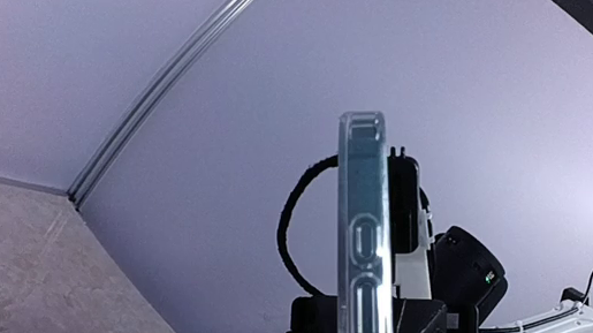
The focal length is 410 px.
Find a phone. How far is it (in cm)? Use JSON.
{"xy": [365, 265], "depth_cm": 7.9}
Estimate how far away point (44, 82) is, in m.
0.466
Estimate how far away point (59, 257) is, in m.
0.465
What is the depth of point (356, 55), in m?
0.709
